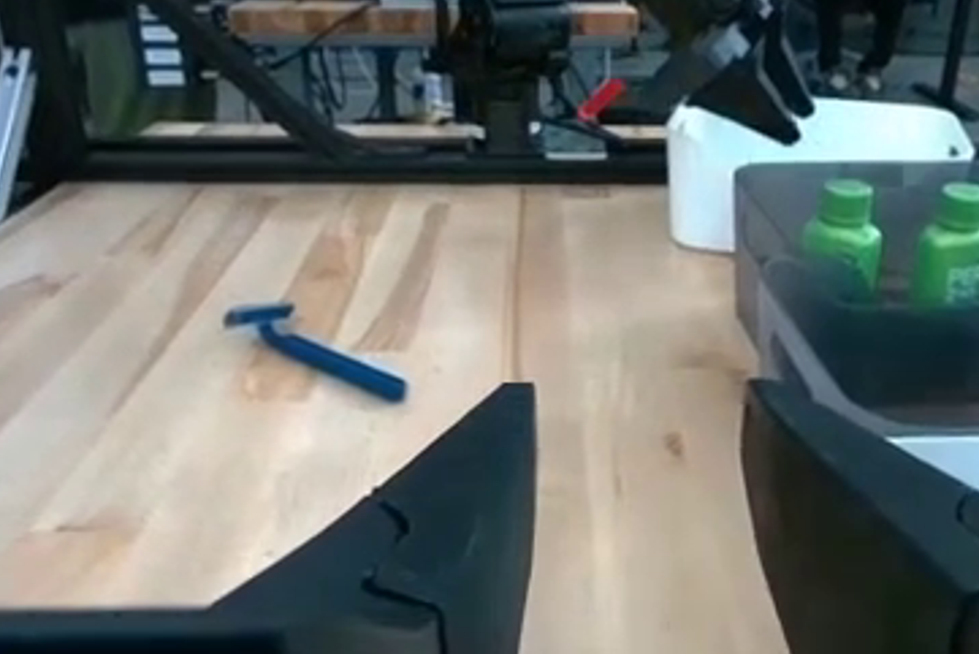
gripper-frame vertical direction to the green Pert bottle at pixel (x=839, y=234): down
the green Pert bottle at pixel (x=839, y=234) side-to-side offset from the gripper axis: 11.3 centimeters right
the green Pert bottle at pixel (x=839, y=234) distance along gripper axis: 30.1 centimeters
